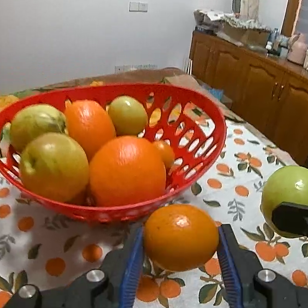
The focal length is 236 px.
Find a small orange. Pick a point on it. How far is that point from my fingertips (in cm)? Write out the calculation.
Where the fingertips would meet: at (182, 231), depth ≈ 13.1 cm
Small orange: at (180, 236), depth ≈ 10.1 cm
Ahead = object depth - fingertip depth = 10.1 - 13.1 = -3.0 cm
Right of the fingertips ≈ -0.1 cm
Down from the fingertips ≈ -0.5 cm
Distance = √(ahead² + right² + down²) = √((-3.0)² + (-0.1)² + (-0.5)²) = 3.0 cm
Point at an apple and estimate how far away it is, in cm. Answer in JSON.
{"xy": [294, 196], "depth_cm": 14.2}
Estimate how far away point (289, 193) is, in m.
0.144
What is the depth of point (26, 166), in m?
0.149
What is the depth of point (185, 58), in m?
2.268
